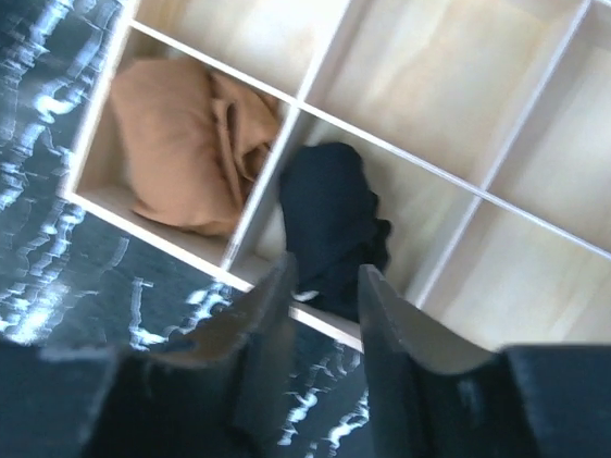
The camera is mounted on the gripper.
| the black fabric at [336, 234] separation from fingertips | 8.2 cm. |
